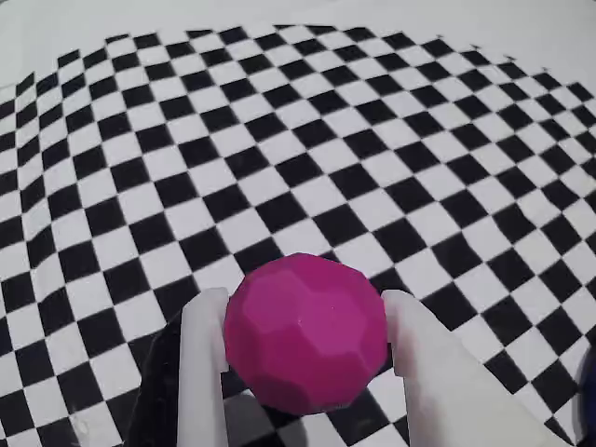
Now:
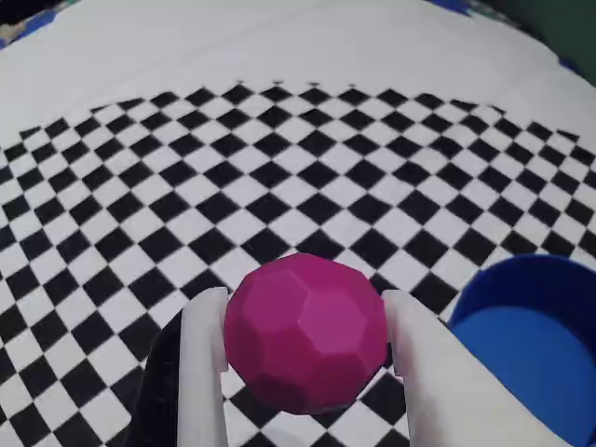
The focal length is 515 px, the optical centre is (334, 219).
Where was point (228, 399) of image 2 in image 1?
hidden
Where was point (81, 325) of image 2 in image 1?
[246, 250]
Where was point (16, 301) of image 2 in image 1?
[163, 209]
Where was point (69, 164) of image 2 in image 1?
[245, 75]
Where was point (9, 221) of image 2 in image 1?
[165, 120]
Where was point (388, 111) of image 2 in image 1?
[577, 103]
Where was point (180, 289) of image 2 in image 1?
[370, 232]
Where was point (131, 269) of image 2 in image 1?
[316, 200]
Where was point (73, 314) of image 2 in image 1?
[237, 236]
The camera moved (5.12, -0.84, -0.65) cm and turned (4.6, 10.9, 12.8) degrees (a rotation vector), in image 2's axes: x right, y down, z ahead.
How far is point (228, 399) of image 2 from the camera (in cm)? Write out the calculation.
Same point in image 1: hidden, so can't triangulate
Depth by eye ≈ 20.6 cm
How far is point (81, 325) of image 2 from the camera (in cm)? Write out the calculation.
Same point in image 1: (246, 250)
Lens distortion: too large to triangulate
Depth by eye ≈ 22.1 cm
